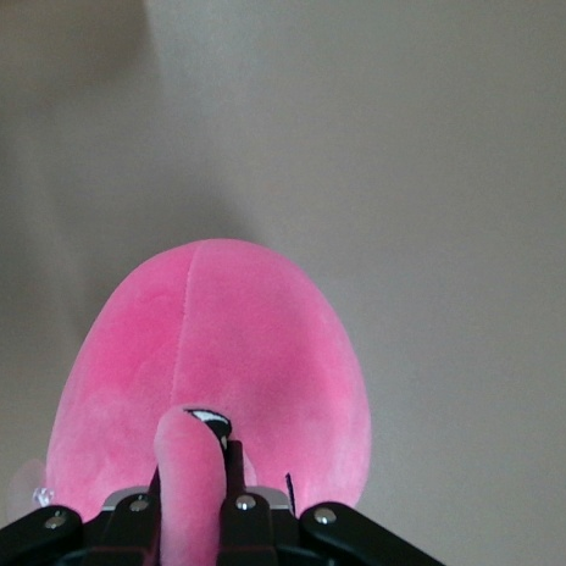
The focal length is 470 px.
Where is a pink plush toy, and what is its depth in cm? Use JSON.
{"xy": [220, 328], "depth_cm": 21.4}
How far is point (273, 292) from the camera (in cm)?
23.0
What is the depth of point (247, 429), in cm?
19.2
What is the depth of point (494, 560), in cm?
35.2
